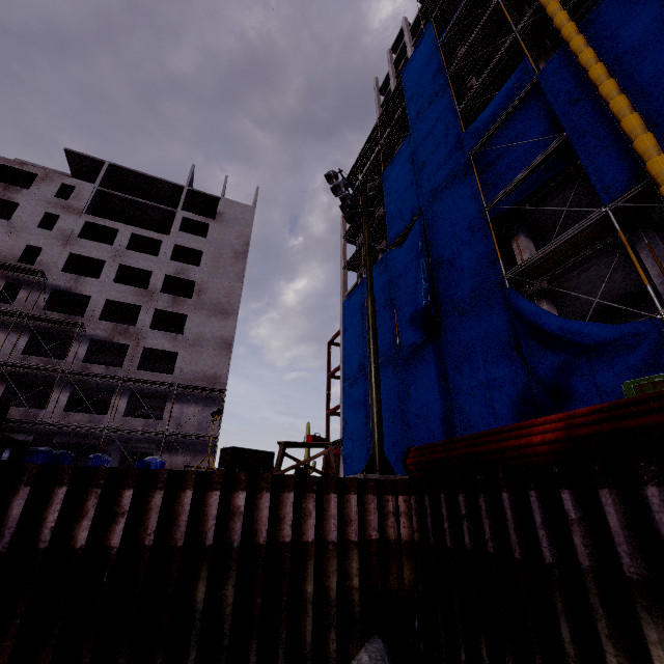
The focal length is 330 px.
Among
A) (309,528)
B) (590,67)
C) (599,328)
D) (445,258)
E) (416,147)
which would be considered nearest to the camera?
(309,528)

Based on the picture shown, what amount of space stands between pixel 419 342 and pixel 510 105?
1199 cm

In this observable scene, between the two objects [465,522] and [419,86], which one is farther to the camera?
[419,86]

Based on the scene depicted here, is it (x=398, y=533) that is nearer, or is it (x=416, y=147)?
(x=398, y=533)

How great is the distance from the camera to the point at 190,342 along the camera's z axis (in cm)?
3134

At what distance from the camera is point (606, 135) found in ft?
36.3

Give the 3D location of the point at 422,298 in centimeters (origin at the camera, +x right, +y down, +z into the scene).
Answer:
(500, -186, 1830)

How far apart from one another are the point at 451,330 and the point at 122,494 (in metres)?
14.4

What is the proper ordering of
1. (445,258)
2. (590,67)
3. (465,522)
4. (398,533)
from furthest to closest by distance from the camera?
(445,258)
(590,67)
(398,533)
(465,522)

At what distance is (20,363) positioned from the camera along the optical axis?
949 inches

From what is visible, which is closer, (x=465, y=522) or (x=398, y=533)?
(x=465, y=522)

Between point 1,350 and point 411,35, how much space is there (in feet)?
190

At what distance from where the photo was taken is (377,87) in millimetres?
51250

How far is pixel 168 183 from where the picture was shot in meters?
38.4

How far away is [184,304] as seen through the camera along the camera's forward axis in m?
32.7

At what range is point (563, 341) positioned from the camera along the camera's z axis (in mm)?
10836

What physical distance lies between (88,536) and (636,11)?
20516 mm

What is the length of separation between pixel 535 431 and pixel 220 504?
5804 millimetres

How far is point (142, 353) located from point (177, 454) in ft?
36.0

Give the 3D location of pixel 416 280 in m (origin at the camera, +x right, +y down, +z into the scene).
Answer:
(4.99, -3.03, 19.61)

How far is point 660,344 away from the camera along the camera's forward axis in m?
8.69

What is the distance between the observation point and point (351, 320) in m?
28.0

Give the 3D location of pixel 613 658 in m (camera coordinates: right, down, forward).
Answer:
(3.16, 3.66, 3.72)
